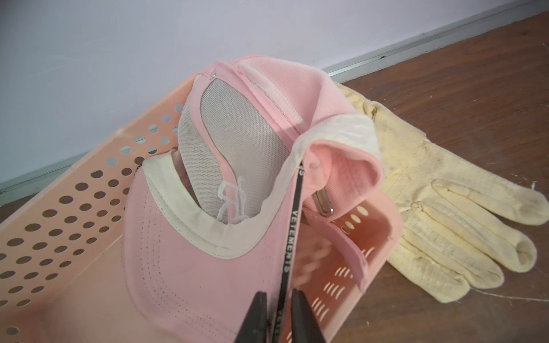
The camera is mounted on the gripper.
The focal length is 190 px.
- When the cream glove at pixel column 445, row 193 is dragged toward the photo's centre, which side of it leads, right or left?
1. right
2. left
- 2
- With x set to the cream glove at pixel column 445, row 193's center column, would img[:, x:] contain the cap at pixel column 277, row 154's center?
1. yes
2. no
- 2
